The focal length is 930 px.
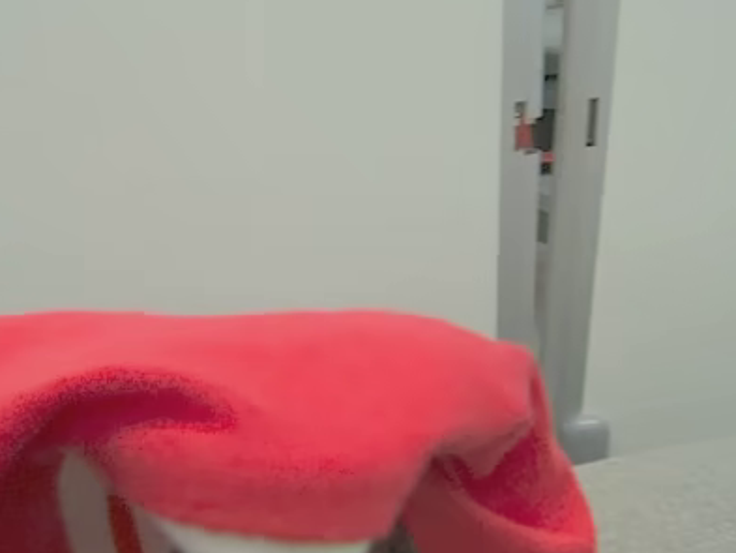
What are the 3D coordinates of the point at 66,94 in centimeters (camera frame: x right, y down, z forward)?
(-20.7, -12.4, 62.8)

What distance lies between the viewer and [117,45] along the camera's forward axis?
24.69 inches

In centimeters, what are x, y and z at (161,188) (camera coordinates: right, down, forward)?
(-14.8, -6.3, 66.1)

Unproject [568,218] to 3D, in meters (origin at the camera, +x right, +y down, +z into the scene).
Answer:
(0.152, -0.042, 0.737)

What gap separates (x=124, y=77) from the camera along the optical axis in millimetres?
634

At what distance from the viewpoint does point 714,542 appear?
0.41m

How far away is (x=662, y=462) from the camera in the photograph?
49.0 cm

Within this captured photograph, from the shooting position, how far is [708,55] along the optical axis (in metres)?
0.72

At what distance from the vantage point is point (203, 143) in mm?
658

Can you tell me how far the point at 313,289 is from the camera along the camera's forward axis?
27.36 inches

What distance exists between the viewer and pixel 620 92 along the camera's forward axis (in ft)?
2.34

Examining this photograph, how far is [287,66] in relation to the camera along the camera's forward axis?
25.87 inches
